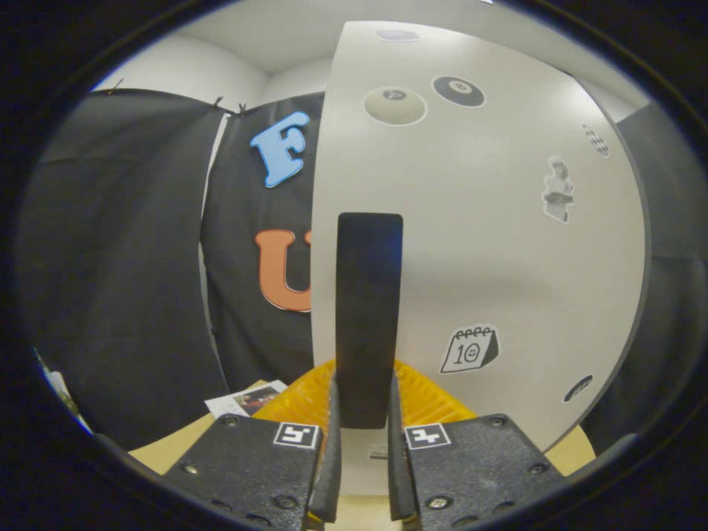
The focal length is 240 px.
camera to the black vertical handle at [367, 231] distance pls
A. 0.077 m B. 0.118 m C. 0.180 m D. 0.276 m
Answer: B
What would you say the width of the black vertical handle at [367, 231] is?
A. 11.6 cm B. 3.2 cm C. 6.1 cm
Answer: B
